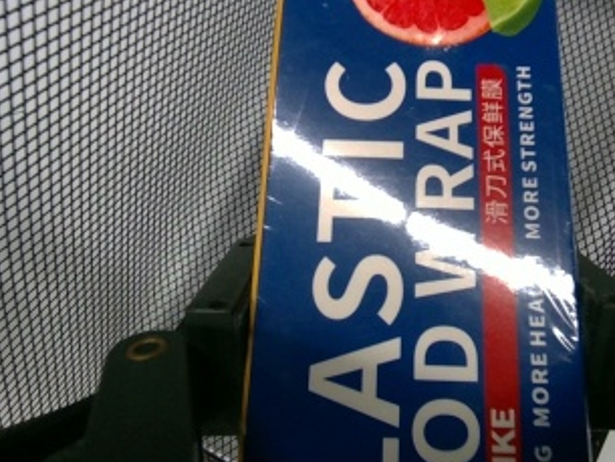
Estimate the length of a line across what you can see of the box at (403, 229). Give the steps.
Actual size ~ 5.2 cm
Opposite edges: (259, 229), (571, 229)
Apparent size = 571 - 259 = 312 px
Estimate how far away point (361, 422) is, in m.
0.07
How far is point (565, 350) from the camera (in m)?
0.07
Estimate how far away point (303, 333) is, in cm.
7.0
